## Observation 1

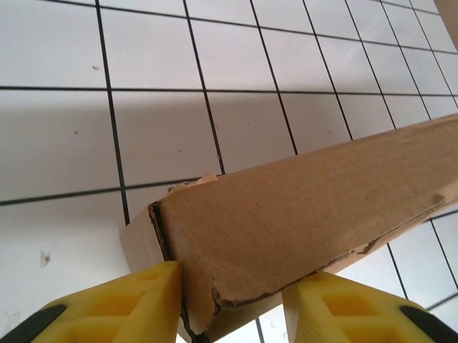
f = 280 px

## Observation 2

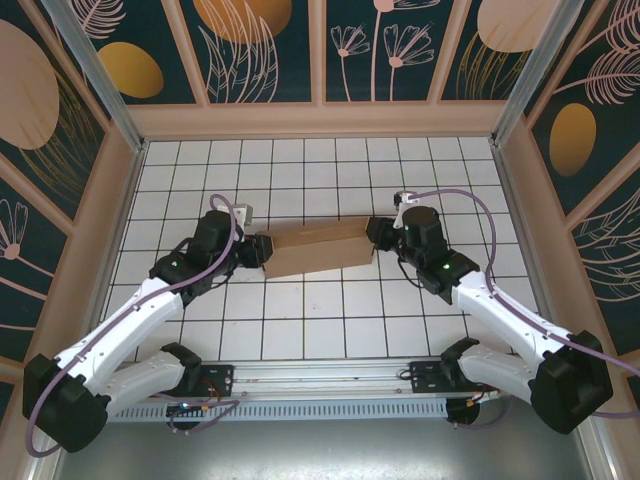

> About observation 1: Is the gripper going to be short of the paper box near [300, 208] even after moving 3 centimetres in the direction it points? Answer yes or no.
no
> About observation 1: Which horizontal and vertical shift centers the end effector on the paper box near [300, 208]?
2.3 centimetres to the right and 1.9 centimetres up
